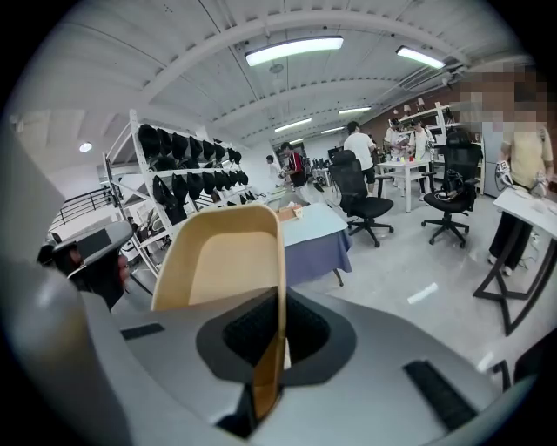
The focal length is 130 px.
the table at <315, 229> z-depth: 3.0 ft
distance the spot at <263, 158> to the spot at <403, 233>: 19.4 ft
